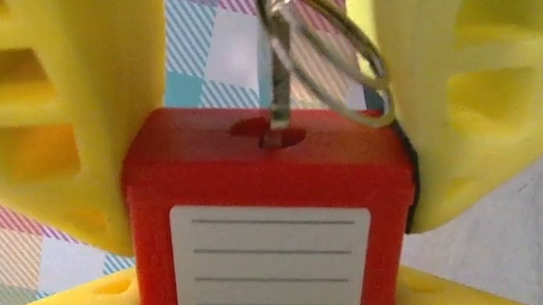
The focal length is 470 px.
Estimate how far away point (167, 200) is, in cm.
6.3
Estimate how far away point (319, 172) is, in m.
0.061
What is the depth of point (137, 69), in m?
0.070
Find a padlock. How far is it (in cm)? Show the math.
Position in the image: (267, 220)
Edges: (132, 226), (404, 226)
Size in pixels = 404 - 132 = 272 px
True size ~ 3.7 cm
Depth = focal length * true size / size in pixels = 470 * 3.7 / 272 = 6.4 cm
